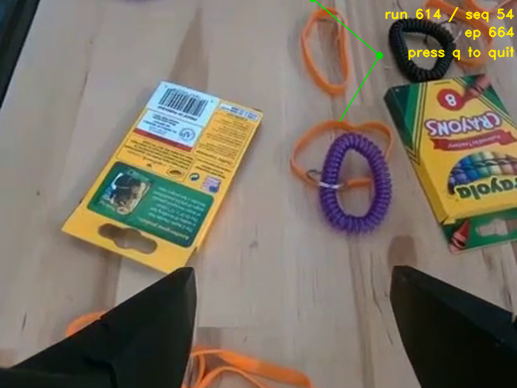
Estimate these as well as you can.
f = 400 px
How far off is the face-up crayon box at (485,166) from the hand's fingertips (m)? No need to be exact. Close to 0.18 meters.
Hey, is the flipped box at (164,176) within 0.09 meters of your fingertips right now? No.
